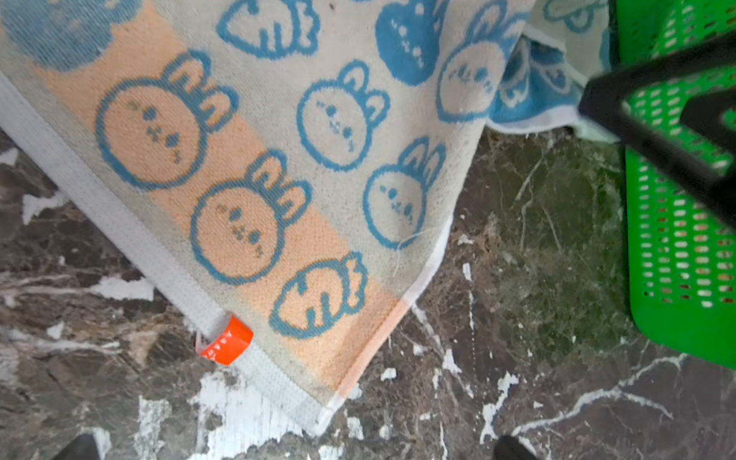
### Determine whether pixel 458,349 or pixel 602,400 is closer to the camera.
pixel 458,349

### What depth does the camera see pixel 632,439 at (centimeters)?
38.4 cm

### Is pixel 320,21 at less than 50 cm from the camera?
yes

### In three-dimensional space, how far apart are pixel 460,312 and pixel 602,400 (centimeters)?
16.9 cm

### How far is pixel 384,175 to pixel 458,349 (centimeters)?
11.6 cm

